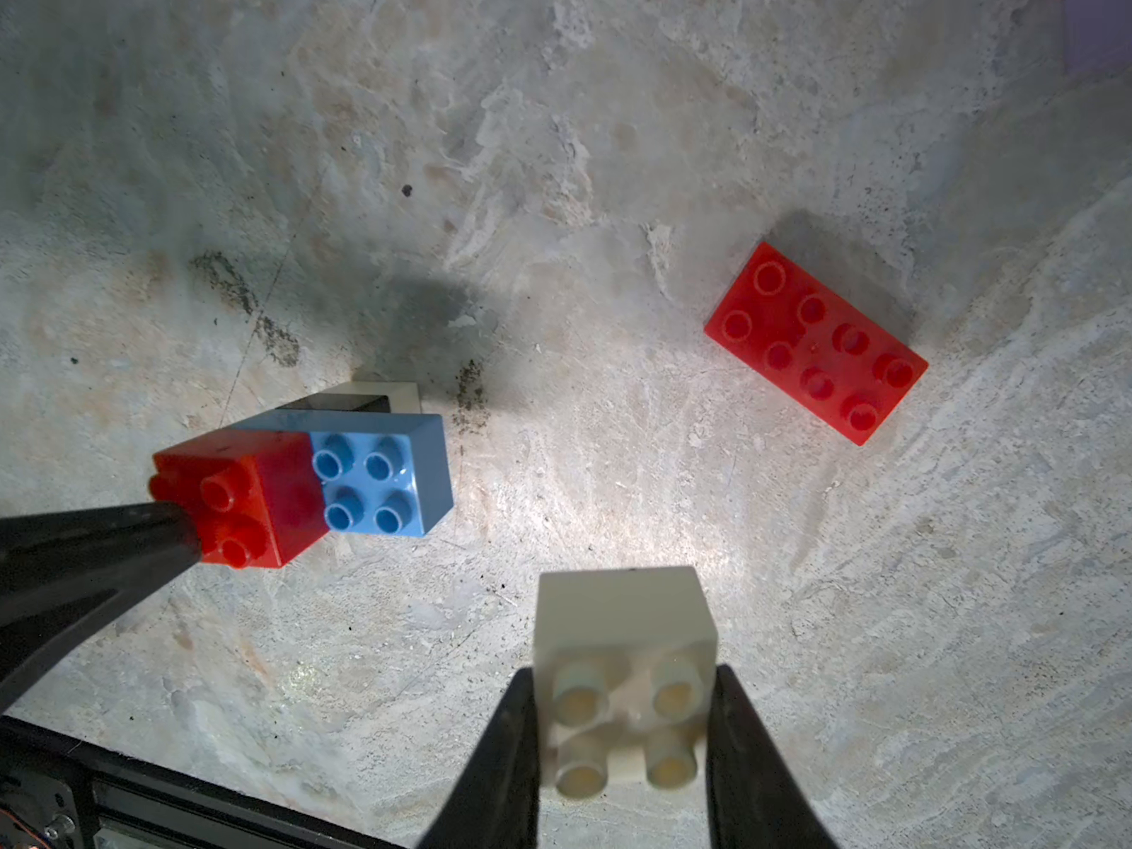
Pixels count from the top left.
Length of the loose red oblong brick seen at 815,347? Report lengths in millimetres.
It's about 62 mm long.

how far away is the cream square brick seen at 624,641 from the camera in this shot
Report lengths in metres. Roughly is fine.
Somewhere near 0.08 m.

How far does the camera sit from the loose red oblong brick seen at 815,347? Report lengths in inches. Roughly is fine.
Roughly 6 in.

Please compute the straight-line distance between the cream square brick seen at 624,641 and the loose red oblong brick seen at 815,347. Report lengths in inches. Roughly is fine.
Around 4 in.

